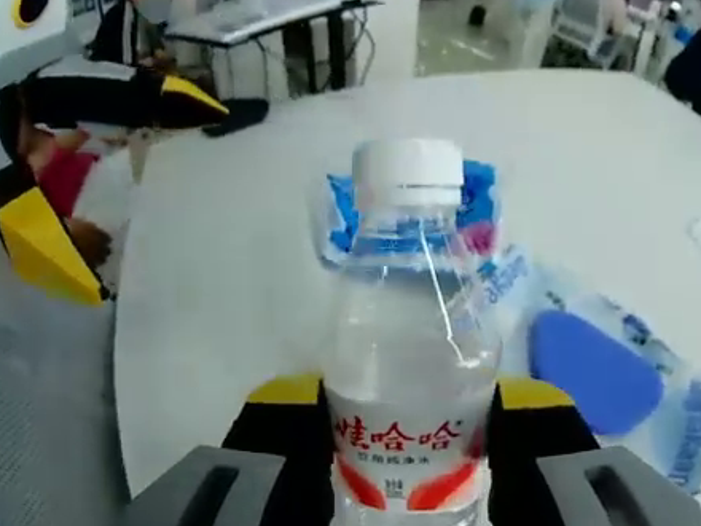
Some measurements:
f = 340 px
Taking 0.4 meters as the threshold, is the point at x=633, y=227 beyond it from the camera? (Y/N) N
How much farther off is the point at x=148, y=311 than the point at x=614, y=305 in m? 0.047 meters
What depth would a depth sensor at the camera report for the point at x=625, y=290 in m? 0.211 meters
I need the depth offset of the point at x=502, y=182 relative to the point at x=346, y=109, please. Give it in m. -0.121 meters
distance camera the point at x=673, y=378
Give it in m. 0.144 meters
